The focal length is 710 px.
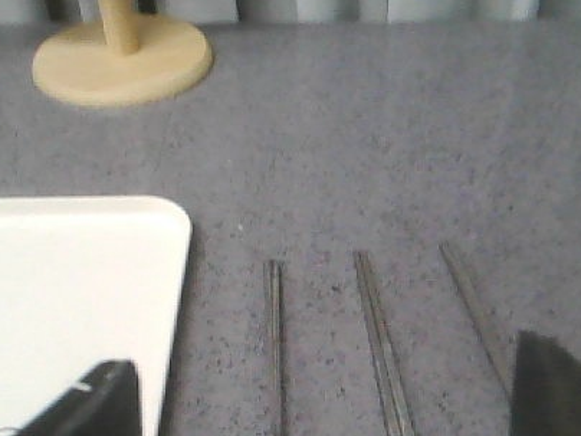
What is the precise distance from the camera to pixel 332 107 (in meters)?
0.557

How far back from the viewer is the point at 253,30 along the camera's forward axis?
663 millimetres

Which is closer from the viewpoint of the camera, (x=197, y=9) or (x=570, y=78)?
(x=570, y=78)

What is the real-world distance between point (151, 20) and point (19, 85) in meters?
0.135

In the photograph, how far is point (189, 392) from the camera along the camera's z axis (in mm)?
357

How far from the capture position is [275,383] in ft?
1.163

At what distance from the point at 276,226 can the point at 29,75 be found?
11.24 inches

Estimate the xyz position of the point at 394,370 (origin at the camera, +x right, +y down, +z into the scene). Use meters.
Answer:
(0.053, 0.078, 0.360)

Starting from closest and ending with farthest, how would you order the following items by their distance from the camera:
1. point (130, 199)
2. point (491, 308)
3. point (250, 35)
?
point (491, 308) < point (130, 199) < point (250, 35)

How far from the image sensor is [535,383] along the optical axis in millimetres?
97

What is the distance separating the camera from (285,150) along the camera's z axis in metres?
0.512

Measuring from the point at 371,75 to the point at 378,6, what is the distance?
118 millimetres

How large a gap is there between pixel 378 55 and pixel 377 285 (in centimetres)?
28.1

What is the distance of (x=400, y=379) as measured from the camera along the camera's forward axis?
0.358 metres

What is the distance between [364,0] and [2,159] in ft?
1.184

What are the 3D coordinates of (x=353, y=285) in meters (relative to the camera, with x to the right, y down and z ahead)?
(0.036, 0.039, 0.409)

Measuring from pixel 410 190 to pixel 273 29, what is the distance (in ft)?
0.873

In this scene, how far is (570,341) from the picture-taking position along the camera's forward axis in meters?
0.373

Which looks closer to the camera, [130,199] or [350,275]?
[350,275]

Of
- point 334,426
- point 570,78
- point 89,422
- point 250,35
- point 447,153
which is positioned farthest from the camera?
point 250,35

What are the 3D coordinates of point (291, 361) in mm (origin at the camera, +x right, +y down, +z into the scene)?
(0, 75, 370)

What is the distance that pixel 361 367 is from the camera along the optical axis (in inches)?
14.38

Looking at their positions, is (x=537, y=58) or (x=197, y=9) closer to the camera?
(x=537, y=58)
